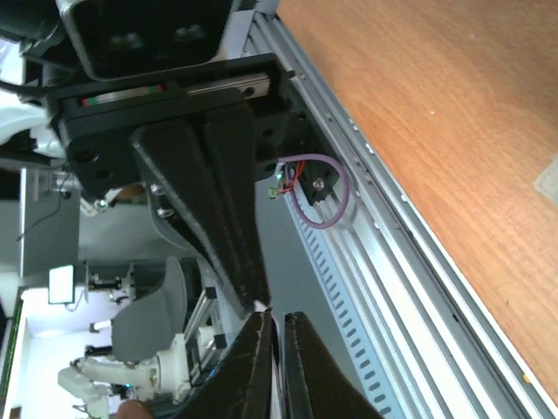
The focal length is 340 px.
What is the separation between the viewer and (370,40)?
0.357 m

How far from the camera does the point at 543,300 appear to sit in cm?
21.1

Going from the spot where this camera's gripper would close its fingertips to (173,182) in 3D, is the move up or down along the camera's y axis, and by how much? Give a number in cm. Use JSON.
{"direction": "up", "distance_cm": 4.3}

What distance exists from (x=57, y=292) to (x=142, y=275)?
2.512 feet

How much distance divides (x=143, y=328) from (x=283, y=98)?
5.073 ft

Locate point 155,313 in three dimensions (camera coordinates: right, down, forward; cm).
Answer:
(-54.5, 48.1, 154.0)

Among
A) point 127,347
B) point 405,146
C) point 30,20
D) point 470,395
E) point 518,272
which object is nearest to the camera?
point 30,20

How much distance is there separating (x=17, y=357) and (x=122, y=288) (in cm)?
104.4

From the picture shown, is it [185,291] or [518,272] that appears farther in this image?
[185,291]

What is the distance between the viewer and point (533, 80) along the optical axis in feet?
0.719

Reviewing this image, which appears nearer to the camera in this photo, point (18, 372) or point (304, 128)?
point (304, 128)

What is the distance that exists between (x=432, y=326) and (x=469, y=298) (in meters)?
0.043

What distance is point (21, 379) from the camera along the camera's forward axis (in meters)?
2.975

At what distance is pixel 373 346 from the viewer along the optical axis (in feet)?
1.106

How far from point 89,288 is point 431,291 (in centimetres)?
355.7

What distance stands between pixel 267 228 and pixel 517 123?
38.8 cm

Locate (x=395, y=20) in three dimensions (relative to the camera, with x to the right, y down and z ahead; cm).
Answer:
(11.4, -17.8, 32.5)

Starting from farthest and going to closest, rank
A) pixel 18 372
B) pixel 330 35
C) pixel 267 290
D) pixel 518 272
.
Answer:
pixel 18 372 → pixel 330 35 → pixel 518 272 → pixel 267 290

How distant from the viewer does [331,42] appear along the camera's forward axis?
41.8 cm

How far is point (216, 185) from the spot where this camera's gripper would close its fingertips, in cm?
6.0

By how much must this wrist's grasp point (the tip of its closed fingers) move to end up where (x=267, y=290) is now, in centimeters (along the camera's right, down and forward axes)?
(-0.4, -0.3, 3.4)

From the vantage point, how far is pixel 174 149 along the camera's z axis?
0.126m

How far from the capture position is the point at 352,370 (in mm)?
366

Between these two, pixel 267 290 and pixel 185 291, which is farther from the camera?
pixel 185 291

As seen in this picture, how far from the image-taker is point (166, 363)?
93.8 cm

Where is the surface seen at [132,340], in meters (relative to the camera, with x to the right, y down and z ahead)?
(-0.609, 0.564, 1.435)

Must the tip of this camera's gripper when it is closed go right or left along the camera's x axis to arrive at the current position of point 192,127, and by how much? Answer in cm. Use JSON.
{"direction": "left", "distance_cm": 3.3}
